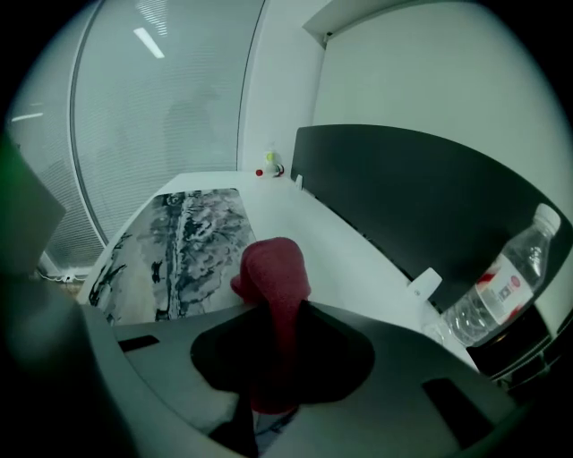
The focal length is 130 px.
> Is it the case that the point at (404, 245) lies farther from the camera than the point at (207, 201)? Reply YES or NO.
NO.
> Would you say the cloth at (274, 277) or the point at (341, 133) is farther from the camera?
The point at (341, 133).
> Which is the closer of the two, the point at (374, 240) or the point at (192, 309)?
The point at (192, 309).
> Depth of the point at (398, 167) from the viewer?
Roughly 19.7 cm.
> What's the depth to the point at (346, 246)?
Roughly 27.5 cm.
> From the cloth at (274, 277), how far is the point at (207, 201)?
Roughly 35.9 cm.
